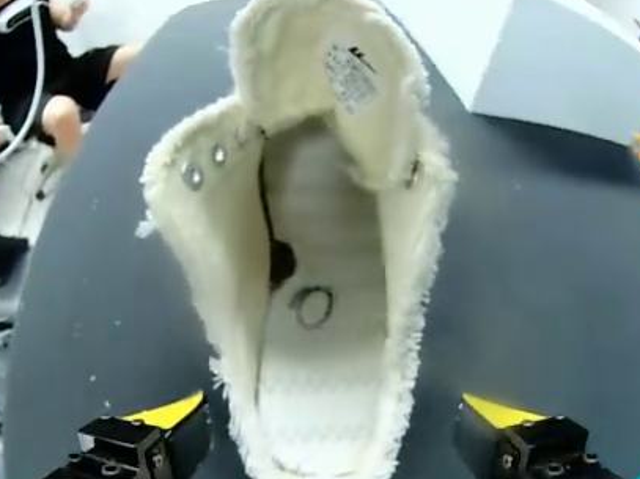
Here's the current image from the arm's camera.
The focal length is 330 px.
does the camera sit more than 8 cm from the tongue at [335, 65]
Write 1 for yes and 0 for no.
1
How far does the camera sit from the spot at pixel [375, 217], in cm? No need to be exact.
It's 19 cm away.
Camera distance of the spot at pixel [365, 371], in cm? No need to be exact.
Close to 15 cm.
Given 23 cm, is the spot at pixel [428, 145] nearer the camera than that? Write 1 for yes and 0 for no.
1
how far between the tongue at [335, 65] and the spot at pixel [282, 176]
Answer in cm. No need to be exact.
It comes to 10 cm.
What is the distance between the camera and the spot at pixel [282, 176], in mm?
Approximately 213 mm.
